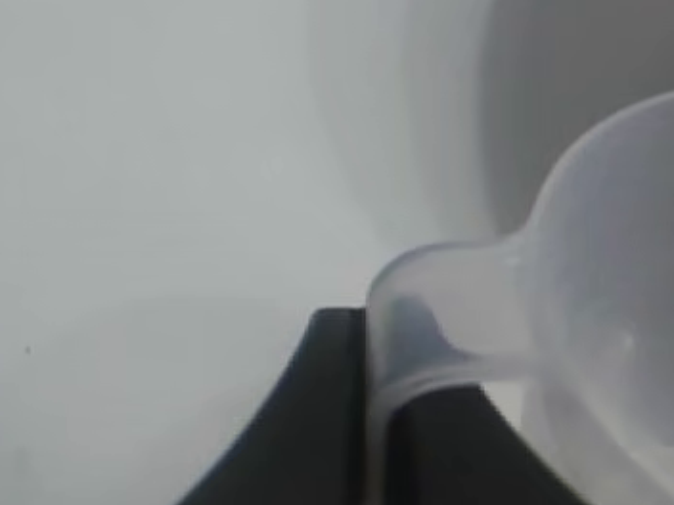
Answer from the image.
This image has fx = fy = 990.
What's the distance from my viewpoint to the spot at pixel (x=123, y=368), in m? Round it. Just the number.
0.24
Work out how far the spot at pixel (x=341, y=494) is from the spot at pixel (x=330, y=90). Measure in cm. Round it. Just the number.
18
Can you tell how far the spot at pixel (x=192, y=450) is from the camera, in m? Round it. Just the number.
0.23
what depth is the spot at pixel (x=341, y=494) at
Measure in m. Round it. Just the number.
0.08
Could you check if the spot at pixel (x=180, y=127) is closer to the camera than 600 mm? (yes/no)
Yes.
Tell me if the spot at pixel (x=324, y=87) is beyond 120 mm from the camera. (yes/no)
Yes.
